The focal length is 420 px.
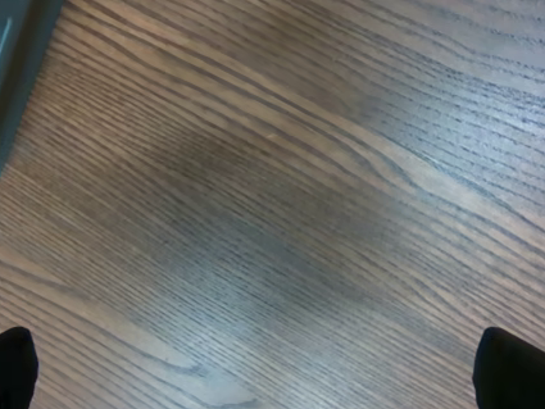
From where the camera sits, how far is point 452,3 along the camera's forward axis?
0.187 m

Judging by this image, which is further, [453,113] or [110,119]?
[110,119]

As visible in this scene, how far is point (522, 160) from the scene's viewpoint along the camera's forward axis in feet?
0.639

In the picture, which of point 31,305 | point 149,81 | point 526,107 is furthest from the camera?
point 31,305

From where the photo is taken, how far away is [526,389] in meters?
0.075

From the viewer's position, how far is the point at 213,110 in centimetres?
21.2

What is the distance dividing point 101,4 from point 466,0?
0.577 feet

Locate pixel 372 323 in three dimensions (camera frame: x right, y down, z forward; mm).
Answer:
(52, 62, 220)

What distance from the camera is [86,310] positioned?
0.247 metres

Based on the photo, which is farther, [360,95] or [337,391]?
[337,391]

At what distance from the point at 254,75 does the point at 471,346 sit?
174 millimetres

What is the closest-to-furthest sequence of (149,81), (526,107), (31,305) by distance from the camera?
(526,107) → (149,81) → (31,305)

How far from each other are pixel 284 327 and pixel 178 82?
14.2cm

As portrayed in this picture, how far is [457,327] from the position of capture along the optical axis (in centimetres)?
21.4

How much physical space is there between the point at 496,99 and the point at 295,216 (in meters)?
0.107

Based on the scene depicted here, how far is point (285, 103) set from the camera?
20.6 cm

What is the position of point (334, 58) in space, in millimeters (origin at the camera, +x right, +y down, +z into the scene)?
(29, -69, 199)

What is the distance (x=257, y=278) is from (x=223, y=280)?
0.74 inches

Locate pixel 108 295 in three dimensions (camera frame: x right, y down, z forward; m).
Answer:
(-0.098, 0.054, 0.243)

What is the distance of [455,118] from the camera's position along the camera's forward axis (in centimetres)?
19.6

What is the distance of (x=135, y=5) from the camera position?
0.208 meters

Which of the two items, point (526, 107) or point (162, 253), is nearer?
point (526, 107)

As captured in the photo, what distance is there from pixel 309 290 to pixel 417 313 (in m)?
0.055
